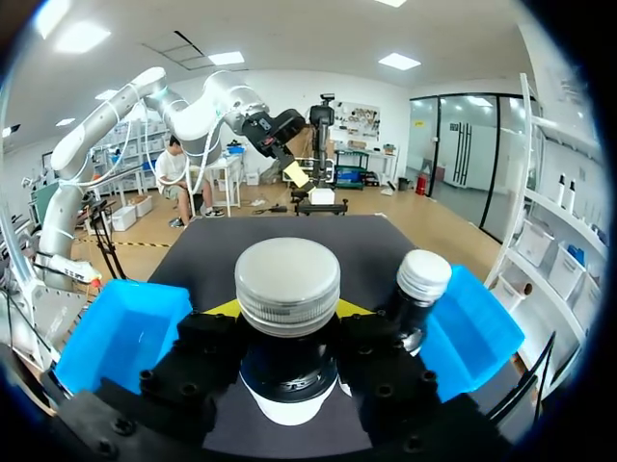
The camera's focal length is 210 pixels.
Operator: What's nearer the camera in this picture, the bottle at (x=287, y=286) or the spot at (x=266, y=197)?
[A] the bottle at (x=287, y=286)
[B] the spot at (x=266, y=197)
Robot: [A]
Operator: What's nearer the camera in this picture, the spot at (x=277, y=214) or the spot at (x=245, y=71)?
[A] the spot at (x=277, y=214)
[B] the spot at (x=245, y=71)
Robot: [A]
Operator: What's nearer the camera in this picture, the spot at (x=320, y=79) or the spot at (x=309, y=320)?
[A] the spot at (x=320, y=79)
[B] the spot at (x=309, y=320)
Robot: [B]
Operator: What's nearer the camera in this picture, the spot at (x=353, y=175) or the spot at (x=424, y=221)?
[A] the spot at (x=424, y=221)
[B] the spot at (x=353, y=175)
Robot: [A]
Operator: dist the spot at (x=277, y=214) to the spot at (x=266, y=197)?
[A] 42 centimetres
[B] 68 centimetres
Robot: [B]
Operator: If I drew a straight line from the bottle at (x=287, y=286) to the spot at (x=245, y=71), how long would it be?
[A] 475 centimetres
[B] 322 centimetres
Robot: [A]
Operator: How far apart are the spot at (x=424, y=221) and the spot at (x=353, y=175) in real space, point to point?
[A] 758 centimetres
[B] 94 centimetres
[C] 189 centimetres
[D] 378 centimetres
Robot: [C]
